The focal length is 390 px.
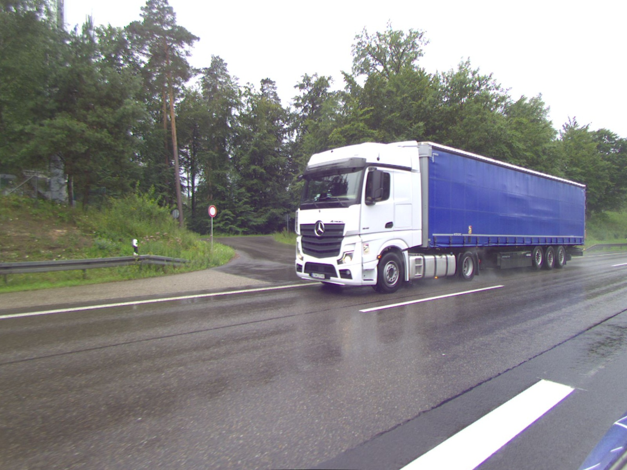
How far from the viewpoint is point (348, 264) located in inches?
375

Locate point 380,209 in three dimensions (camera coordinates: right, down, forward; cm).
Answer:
(165, -61, 958)

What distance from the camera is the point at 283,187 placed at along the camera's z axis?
6115cm

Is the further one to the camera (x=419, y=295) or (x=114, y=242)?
(x=114, y=242)

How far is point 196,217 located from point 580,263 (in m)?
48.3

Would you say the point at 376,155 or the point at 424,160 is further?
the point at 424,160

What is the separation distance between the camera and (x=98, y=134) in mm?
14429

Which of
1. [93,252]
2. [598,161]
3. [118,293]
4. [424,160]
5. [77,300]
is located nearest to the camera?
[77,300]

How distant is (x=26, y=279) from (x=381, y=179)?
10831 millimetres

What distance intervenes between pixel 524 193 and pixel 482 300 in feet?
25.8

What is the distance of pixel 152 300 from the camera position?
8427mm

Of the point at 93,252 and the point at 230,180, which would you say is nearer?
the point at 93,252

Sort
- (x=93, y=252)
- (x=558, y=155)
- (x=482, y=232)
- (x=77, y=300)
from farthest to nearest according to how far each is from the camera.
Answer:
(x=558, y=155) → (x=93, y=252) → (x=482, y=232) → (x=77, y=300)

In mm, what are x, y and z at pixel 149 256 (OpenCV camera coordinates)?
(-5952, 741, 14148)

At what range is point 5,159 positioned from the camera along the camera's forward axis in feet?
49.6

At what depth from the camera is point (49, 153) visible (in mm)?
14804

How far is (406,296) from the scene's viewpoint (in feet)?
30.4

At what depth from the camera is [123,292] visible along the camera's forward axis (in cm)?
994

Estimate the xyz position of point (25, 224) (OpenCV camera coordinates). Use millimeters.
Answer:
(-9950, -344, 13473)

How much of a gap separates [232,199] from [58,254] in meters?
45.9

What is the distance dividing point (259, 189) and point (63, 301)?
1955 inches

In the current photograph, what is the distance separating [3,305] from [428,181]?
10483 millimetres

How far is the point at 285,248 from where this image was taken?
26.6 m
